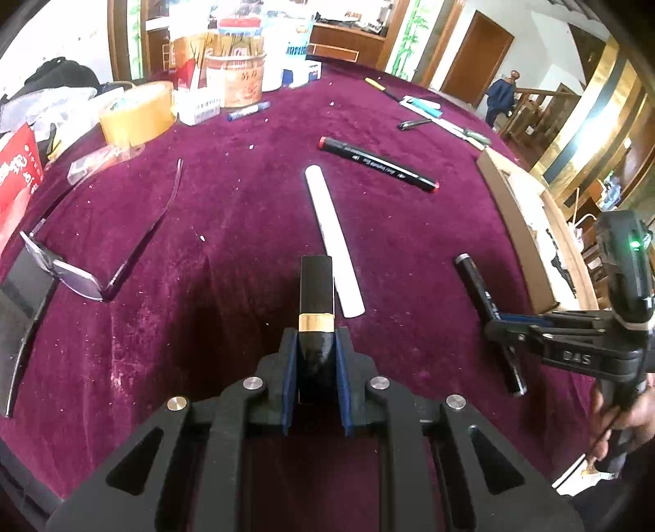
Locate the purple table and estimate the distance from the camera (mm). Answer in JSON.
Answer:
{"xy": [246, 229], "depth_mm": 188}

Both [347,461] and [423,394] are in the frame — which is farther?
[423,394]

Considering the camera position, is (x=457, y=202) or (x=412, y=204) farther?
(x=457, y=202)

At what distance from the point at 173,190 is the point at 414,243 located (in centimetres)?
22.3

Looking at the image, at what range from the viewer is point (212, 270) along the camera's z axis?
16.4 cm

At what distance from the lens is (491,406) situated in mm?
148

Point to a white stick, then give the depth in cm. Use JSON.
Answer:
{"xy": [334, 242], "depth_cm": 18.5}

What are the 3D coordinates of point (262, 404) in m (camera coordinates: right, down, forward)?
(-0.017, 0.044, 0.072)

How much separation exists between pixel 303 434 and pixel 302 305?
78 mm

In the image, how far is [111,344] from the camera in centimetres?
12.0

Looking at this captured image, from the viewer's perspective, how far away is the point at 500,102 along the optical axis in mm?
1861

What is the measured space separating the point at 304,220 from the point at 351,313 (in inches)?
3.37

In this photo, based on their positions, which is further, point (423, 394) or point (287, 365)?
point (423, 394)

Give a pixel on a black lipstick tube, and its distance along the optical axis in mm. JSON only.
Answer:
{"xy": [316, 295], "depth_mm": 121}

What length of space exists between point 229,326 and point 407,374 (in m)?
0.12

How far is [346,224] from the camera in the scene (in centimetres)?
21.1

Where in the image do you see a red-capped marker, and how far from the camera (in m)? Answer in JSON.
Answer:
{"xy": [379, 165], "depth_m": 0.257}

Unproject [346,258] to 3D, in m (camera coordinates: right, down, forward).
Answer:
(0.023, -0.007, 0.181)

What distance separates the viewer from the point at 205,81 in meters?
0.26

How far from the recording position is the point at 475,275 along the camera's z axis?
19.7 cm

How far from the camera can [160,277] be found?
153mm
